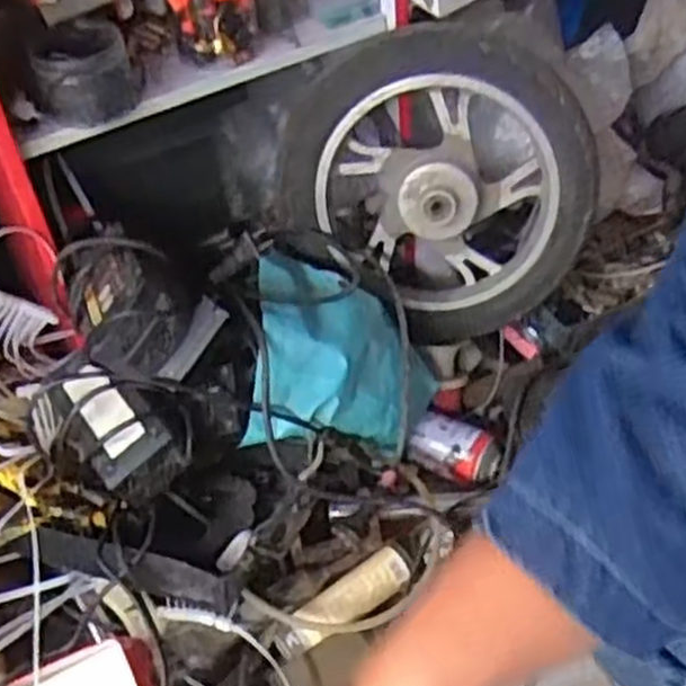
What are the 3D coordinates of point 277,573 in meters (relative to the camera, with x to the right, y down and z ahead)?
(-0.065, 0.230, 0.892)

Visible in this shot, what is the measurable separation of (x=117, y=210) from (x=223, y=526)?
363 millimetres

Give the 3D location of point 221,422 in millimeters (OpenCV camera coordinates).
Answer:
(-117, 78, 878)

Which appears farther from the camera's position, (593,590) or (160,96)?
(160,96)

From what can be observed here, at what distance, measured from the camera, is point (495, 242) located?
121.1cm

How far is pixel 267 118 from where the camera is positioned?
108.2 cm

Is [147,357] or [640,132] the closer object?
[147,357]

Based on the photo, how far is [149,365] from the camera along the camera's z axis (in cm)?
81.5

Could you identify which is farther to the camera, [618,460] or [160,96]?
[160,96]

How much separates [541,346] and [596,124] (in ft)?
0.894

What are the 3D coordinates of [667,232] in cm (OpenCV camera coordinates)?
(43.5, -14.8, 120.1)

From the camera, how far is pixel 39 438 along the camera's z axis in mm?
897

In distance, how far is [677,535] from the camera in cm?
33.4

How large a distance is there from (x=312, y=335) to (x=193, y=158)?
0.823 ft

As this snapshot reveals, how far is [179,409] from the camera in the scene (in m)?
0.858

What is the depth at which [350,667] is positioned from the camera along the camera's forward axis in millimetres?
868

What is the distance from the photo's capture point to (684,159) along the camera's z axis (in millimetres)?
1274

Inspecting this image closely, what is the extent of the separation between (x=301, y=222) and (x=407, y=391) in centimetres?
23.8

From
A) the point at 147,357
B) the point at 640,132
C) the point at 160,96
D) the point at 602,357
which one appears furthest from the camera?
the point at 640,132

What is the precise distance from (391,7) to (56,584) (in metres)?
0.690

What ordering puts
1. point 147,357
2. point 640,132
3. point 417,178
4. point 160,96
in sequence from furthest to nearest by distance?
point 640,132, point 417,178, point 160,96, point 147,357

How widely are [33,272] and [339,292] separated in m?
0.307

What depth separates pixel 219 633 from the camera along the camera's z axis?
0.858 m
